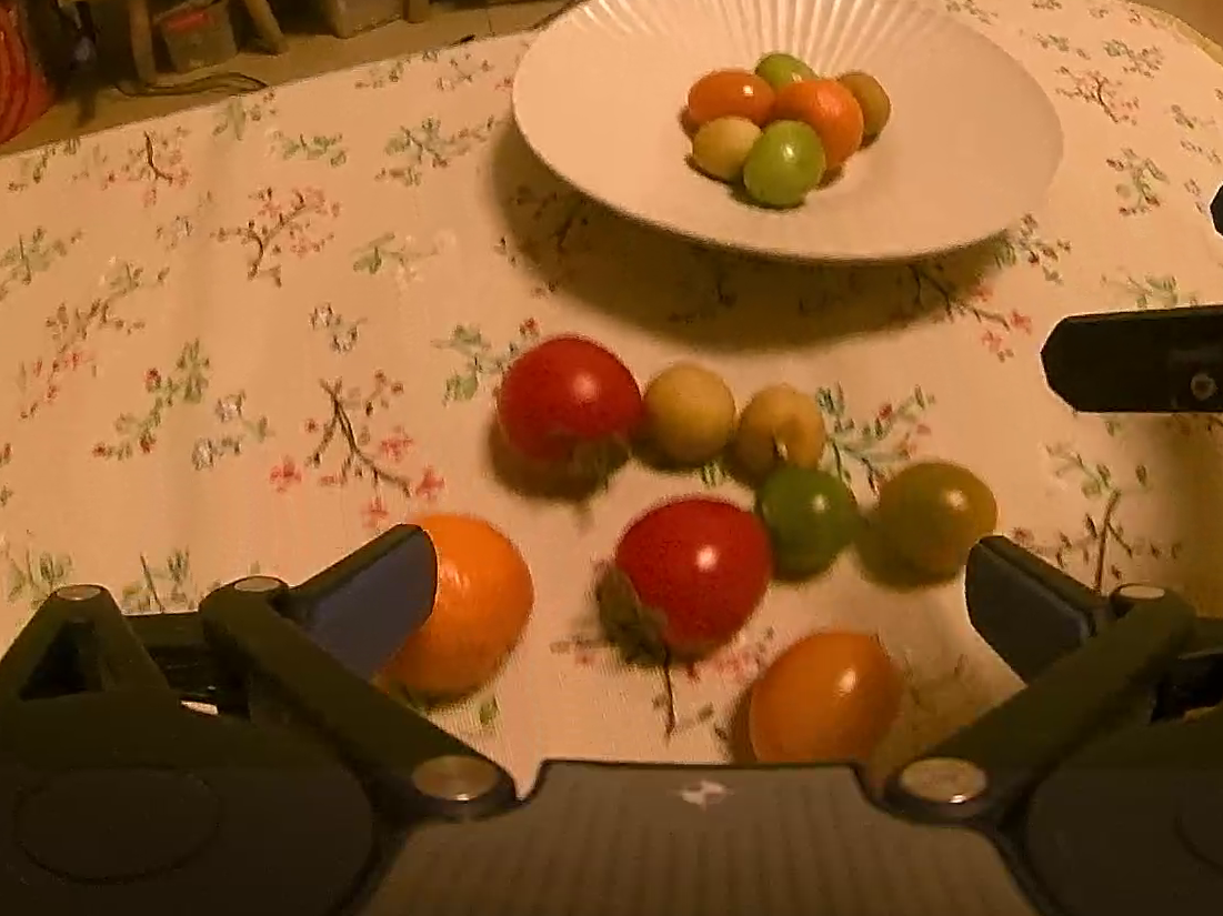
How far from the white plate at (963,161) is the green fruit at (784,167) (m)?
=> 0.077
For my lab report, what is the width of the green fruit at (784,167) (m)?
=> 0.027
Depth to the white plate, please. [m]
=> 0.306
What distance separates the green tomato at (933,512) from the camera (m)?
=> 0.198
